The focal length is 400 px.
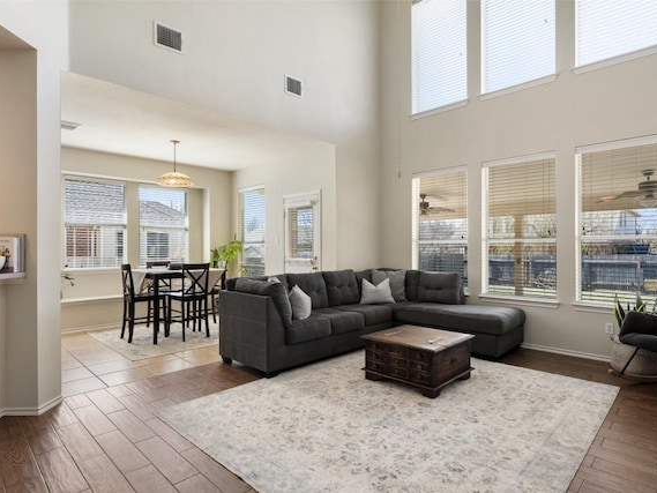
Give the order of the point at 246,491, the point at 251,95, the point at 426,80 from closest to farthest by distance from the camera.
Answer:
the point at 246,491
the point at 251,95
the point at 426,80

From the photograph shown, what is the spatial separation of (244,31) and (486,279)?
4.40m

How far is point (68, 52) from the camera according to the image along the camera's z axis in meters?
3.48

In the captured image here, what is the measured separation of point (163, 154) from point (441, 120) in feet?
14.6

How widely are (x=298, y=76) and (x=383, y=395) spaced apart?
164 inches

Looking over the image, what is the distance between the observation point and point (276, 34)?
5.10 metres

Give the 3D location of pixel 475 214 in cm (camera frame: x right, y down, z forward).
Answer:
(201, -44, 549)

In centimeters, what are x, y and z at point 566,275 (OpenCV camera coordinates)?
(281, 34, 473)

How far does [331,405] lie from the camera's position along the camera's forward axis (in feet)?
10.3

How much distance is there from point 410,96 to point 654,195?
3.48 meters

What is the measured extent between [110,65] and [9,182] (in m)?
1.44

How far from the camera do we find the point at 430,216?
239 inches

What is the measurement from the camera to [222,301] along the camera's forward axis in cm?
437

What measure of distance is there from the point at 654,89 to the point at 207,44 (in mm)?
4763

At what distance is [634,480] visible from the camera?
2148 millimetres

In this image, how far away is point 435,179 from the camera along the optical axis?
601cm

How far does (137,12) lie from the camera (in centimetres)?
392

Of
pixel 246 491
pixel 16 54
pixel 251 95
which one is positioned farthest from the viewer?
pixel 251 95

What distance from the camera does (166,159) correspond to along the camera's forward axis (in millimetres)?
7067

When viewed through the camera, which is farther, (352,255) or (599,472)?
(352,255)

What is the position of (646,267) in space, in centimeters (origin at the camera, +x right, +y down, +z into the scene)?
(339, 22, 428)

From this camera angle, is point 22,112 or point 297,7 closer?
point 22,112

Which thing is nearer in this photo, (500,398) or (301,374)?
(500,398)
